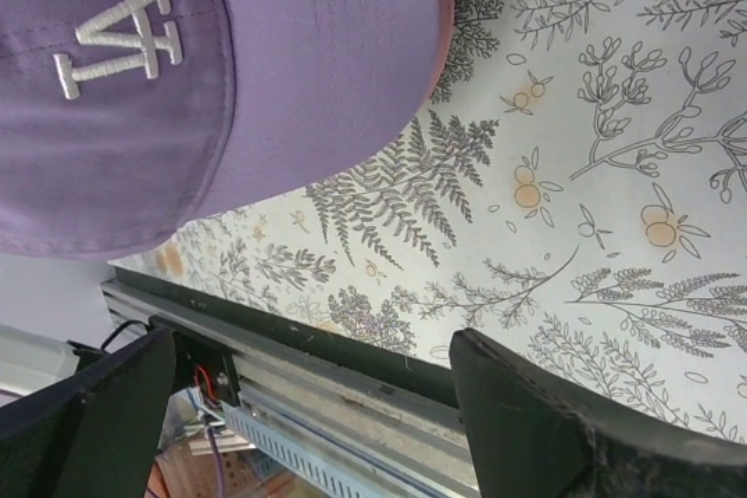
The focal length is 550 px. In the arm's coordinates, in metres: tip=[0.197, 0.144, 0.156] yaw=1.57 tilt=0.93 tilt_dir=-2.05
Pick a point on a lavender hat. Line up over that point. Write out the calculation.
Lavender hat: pixel (93, 86)
Spot straight below the gripper: (580, 197)
Error right in the picture ≈ -0.081 m
Error up in the picture ≈ 0.056 m
Picture right, in the arm's axes = (cos(yaw), sin(yaw)) = (cos(1.57), sin(1.57)) = (0.001, 1.000)
Picture up, in the arm's axes = (-sin(yaw), cos(yaw)) = (-1.000, 0.001)
Move = error right · picture right + error up · picture up = -0.081 · (0.001, 1.000) + 0.056 · (-1.000, 0.001) = (-0.056, -0.081) m
Target = tip + move = (0.197, 0.144) + (-0.056, -0.081) = (0.141, 0.063) m
Distance to move = √((-0.056)² + (-0.081)²) = 0.098 m
Lined up already (within 0.02 m)? 0.098 ≥ 0.02, so no
